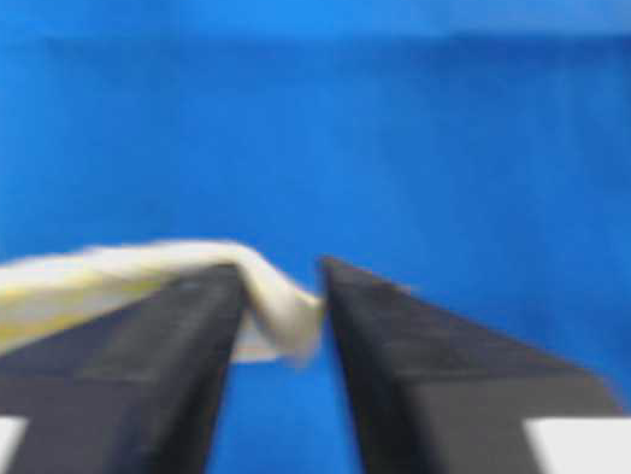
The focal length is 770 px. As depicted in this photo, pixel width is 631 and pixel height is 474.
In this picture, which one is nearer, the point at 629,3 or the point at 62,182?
the point at 62,182

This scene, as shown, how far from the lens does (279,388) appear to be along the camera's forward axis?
0.827 ft

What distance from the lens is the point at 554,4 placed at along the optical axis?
0.35 m

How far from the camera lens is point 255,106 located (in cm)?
29.6

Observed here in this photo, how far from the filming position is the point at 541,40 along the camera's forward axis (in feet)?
1.11

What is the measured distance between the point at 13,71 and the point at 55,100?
0.065 feet

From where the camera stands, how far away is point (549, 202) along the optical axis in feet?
1.00

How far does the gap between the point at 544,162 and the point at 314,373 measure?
13.2 centimetres

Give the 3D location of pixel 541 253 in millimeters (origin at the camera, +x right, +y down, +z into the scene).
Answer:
(86, 6, 295)

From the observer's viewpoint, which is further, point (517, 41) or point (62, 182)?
point (517, 41)

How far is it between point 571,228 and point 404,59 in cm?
9.6

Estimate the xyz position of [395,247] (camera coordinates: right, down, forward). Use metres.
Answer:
(0.029, 0.004, 0.283)

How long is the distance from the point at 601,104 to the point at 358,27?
0.357 ft

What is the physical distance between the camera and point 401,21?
32.8 cm

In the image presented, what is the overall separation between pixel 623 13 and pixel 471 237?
0.14 metres

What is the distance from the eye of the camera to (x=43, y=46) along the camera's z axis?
287 mm

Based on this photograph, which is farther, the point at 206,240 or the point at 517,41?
the point at 517,41

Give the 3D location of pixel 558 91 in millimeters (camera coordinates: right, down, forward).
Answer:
(103, -62, 330)

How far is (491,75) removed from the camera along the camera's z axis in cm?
32.6

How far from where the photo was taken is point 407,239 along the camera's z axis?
286mm

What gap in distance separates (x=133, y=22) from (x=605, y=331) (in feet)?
0.71
